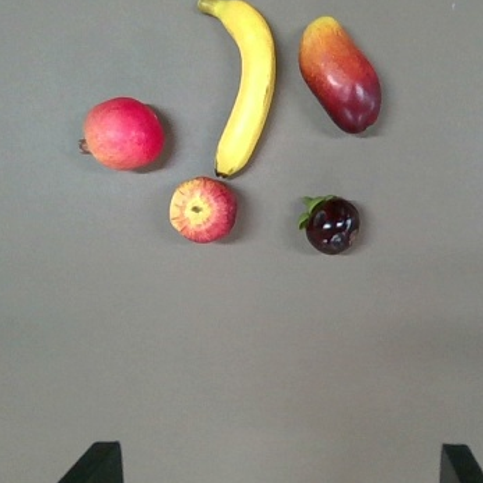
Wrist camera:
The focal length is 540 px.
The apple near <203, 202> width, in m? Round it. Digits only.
0.07
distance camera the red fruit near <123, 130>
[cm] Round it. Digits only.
54
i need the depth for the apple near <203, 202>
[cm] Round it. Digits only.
55
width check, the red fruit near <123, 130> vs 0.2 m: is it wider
no
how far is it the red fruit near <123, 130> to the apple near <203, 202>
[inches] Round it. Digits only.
4
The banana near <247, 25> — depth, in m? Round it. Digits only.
0.55
